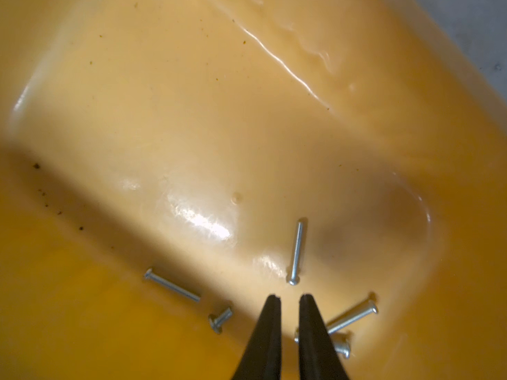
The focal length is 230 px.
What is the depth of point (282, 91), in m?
0.12
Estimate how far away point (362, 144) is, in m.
0.12
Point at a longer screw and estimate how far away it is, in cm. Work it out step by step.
Position in the image: (150, 276)
Endpoints: (145, 272), (200, 296)
Span in the image = sqrt((200 - 145)^2 + (296 - 272)^2) = 60 px
True span ≈ 3.2 cm
Distance = focal length * true span / span in the image = 230 * 3.2 / 60 = 12.3 cm
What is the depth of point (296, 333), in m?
0.14
